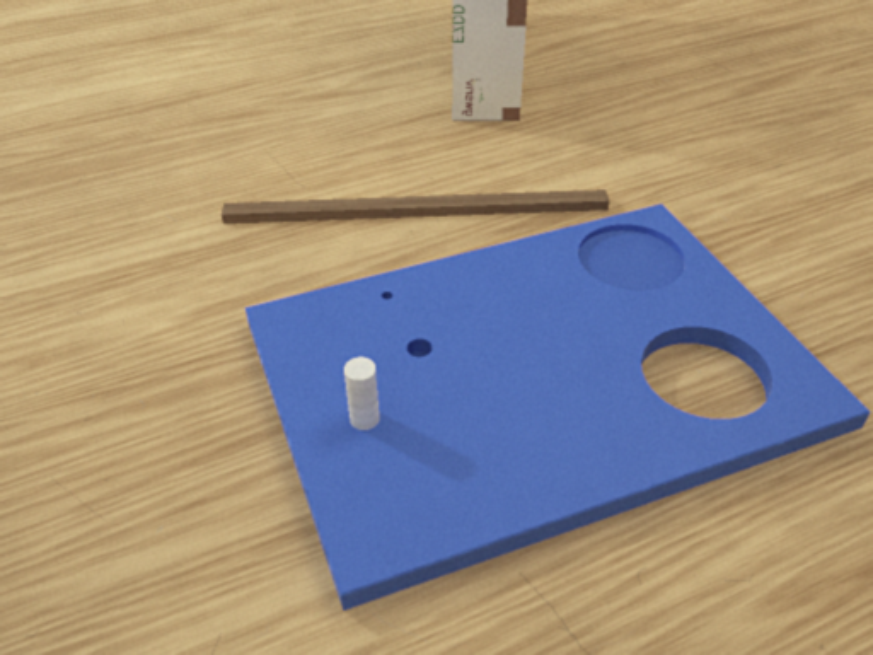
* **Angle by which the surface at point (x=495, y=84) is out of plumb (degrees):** 0
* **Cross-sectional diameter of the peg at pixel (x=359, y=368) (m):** 0.009
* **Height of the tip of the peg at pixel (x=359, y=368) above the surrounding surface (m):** 0.022
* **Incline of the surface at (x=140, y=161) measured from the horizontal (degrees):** 0
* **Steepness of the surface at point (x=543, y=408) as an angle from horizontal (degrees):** 0
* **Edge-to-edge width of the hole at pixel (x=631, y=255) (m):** 0.040
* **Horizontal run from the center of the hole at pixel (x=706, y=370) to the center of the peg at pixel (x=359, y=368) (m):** 0.112
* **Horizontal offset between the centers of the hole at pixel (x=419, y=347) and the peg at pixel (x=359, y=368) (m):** 0.035
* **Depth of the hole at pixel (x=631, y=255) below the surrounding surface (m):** 0.003
